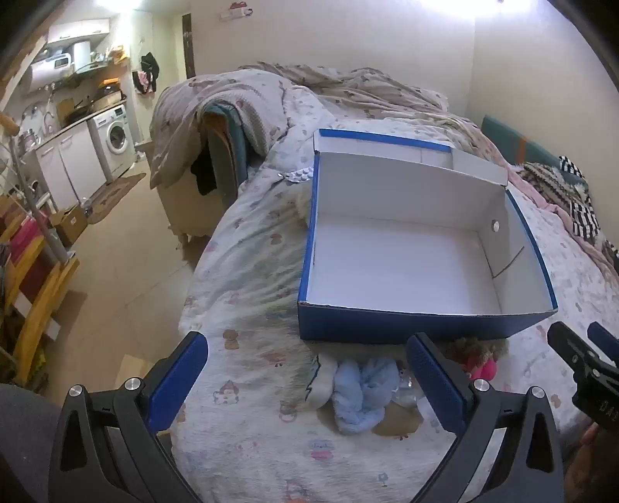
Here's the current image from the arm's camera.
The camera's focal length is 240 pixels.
Of the surface at (114, 258) and the surface at (485, 198), nearest the camera position is the surface at (485, 198).
The direct distance between the surface at (466, 295) and the surface at (114, 258) works out to one hundred sixty centimetres.
The difference in camera distance, the surface at (173, 134) minus the surface at (466, 295), is twenty-six centimetres.
